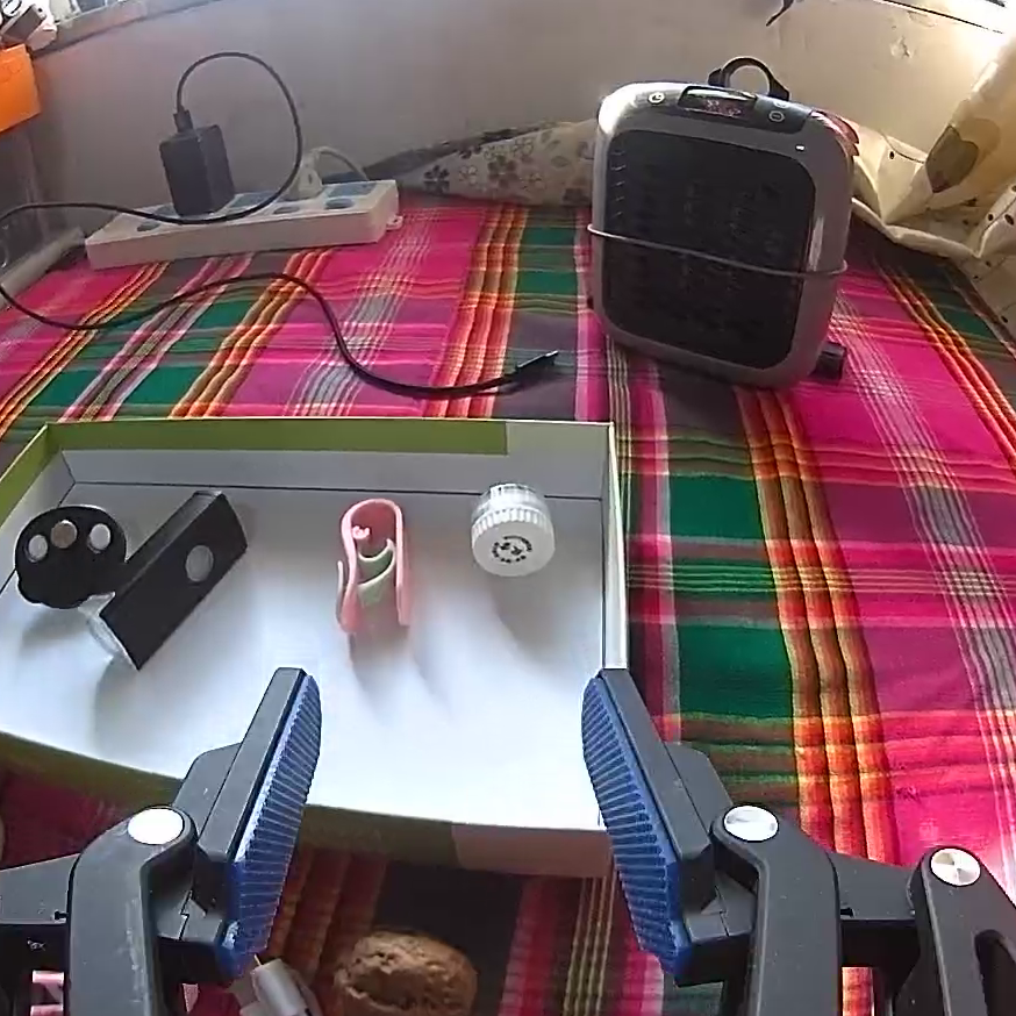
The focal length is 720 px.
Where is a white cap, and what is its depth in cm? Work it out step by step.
Position in the image: (510, 528)
Edges: (513, 484), (513, 577)
Size in the image = 577 - 484 = 93 px
Real size ~ 3.1 cm
Depth = focal length * real size / size in the image = 720 * 3.1 / 93 = 24.0 cm
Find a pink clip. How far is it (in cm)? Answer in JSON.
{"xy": [376, 570], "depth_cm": 23.5}
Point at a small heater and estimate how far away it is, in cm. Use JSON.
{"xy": [717, 192], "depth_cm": 26.2}
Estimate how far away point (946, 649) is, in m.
0.198
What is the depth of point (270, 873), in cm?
8.0
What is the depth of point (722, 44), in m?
0.439
